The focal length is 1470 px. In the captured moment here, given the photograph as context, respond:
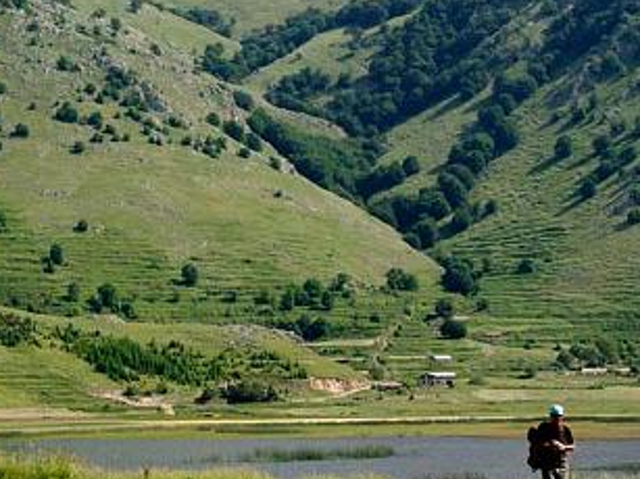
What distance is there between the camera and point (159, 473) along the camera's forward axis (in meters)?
32.9

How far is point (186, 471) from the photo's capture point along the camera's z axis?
110ft

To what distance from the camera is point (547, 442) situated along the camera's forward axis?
2935 cm

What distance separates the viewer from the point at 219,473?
31.9 meters

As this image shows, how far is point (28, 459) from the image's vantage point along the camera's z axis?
1280 inches
